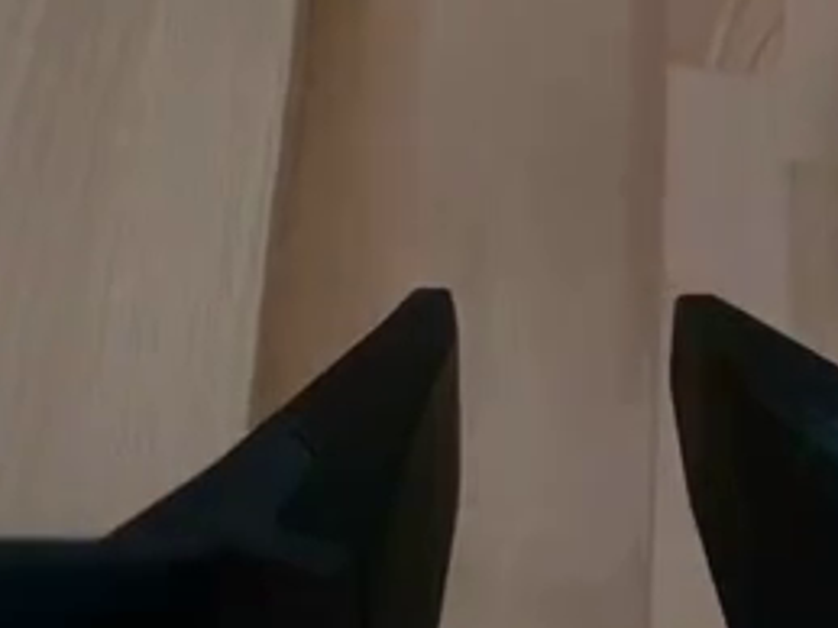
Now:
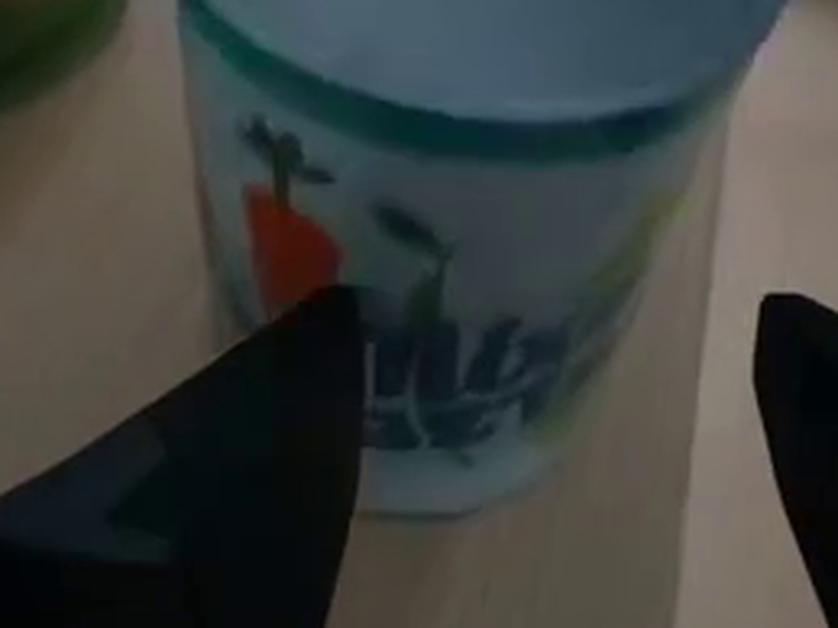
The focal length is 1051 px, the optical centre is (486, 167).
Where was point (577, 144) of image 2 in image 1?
out of view
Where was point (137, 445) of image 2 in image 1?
on the gripper
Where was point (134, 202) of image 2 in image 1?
out of view
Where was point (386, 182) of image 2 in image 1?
out of view
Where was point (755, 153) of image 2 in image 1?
out of view
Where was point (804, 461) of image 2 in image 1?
on the gripper
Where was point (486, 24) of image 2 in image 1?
out of view
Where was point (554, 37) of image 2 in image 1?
out of view
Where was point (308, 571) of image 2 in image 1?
on the gripper
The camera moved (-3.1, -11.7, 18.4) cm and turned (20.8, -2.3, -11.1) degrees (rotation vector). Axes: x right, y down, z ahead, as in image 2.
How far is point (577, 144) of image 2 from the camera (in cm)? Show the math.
In image 1: out of view, so can't triangulate
Depth by eye: about 9.7 cm
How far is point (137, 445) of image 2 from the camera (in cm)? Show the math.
In image 1: it moves with the camera, so can't triangulate
Depth by eye: about 7.0 cm
